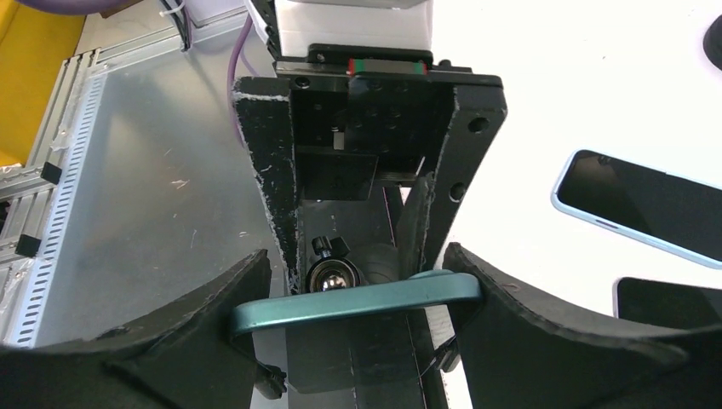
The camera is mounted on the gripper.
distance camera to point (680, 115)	38 cm.
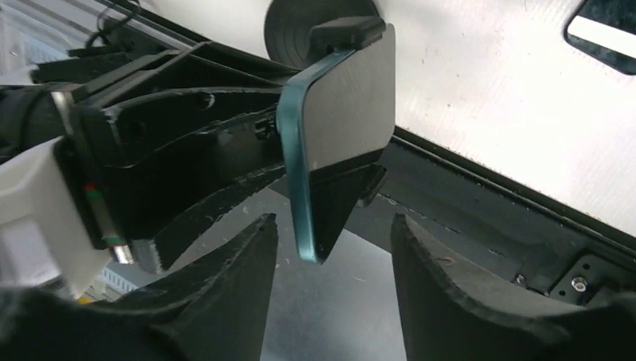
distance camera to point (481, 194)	39 cm.
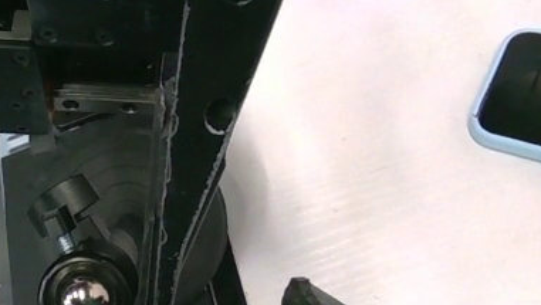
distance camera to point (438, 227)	36 cm.
